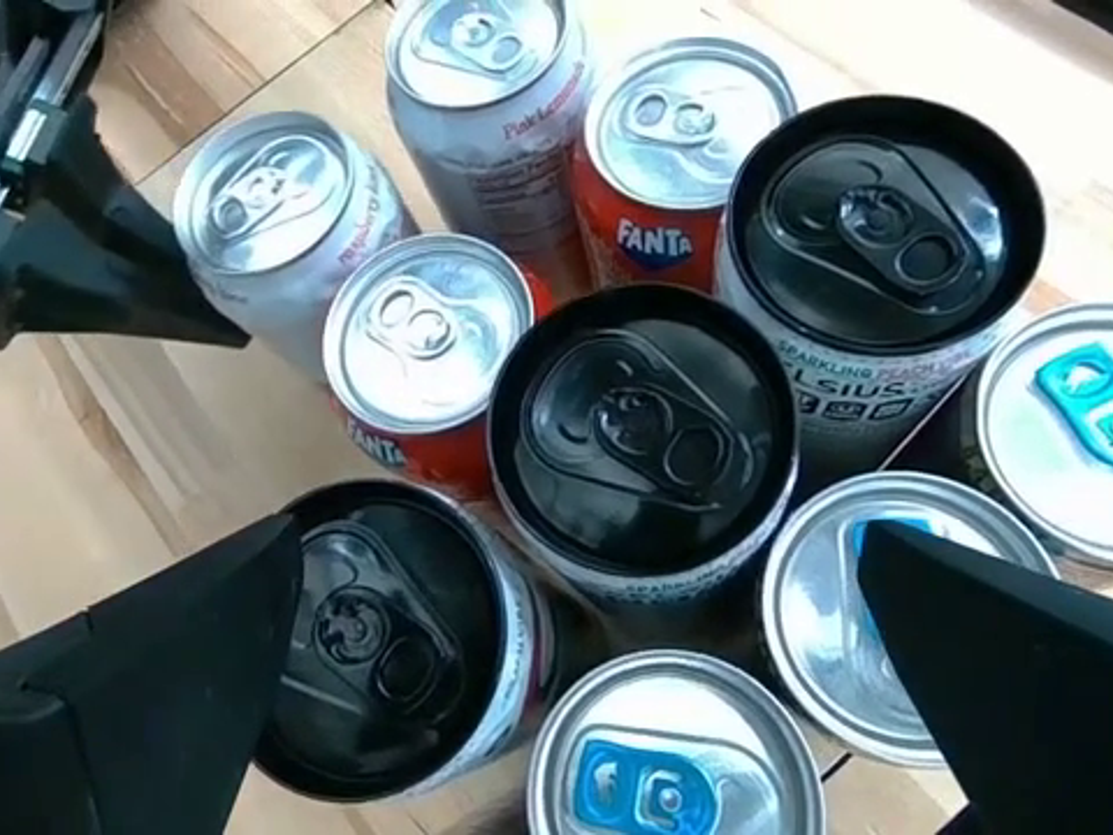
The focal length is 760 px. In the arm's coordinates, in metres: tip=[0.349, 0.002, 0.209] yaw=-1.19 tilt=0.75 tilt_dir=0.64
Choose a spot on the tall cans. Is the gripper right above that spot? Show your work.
Tall cans: at (643, 430)
Spot straight below the gripper: (620, 567)
Gap right in the image ≈ 0.006 m
Gap up in the image ≈ 0.025 m
Image right, in the arm's axes = (cos(yaw), sin(yaw)) = (cos(-1.19), sin(-1.19)) = (0.372, -0.928)
Image up, in the arm's axes = (-sin(yaw), cos(yaw)) = (0.928, 0.372)
Move = gap right × image right + gap up × image up = 0.006 × (0.372, -0.928) + 0.025 × (0.928, 0.372) = (0.025, 0.004) m
Goal = tip + move = (0.349, 0.002) + (0.025, 0.004) = (0.374, 0.006) m
Distance to move = √(0.025² + 0.004²) = 0.025 m
Lined up (within 0.02 m)? 0.025 ≥ 0.02, so no
